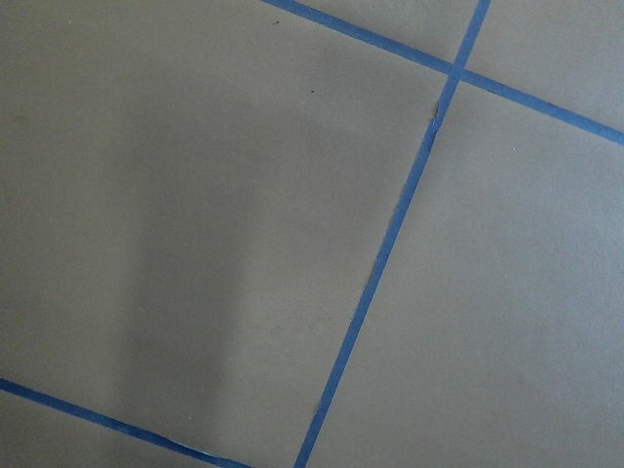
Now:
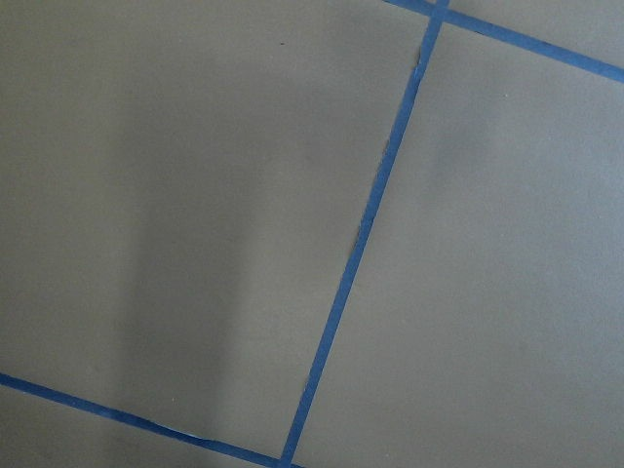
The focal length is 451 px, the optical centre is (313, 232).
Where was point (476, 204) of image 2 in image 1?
[483, 246]
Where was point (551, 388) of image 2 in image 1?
[545, 419]
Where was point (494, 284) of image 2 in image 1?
[497, 320]
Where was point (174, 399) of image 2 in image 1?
[191, 417]
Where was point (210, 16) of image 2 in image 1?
[248, 62]
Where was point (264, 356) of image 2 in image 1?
[280, 379]
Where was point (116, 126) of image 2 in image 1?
[154, 157]
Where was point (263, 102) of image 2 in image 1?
[293, 143]
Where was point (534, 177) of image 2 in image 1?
[536, 224]
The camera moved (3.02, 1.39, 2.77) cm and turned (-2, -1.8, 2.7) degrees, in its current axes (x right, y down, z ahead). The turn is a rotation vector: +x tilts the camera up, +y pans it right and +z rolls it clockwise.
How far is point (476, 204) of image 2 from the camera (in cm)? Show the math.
In image 1: (483, 246)
Lens distortion: small
Without the rotation = (483, 246) rotated by (2, 1.8, -2.7) degrees = (499, 222)
Disparity in x = 499 - 476 = 23 px
Pixels from centre = 499 - 313 = 186 px
Depth = (focal length × move right - pixels from centre × move ahead) / disparity = (451 × 3.02 - 186 × 2.77) / 23 = (1362.02 - 515.22) / 23 = 846.8 / 23 = 36.8 cm
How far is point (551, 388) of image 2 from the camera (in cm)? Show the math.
In image 1: (545, 419)
Lens distortion: small
Without the rotation = (545, 419) rotated by (2, 1.8, -2.7) degrees = (568, 392)
Disparity in x = 568 - 551 = 17 px
Pixels from centre = 568 - 313 = 255 px
Depth = (focal length × move right - pixels from centre × move ahead) / disparity = (451 × 3.02 - 255 × 2.77) / 17 = (1362.02 - 706.35) / 17 = 655.67 / 17 = 38.6 cm
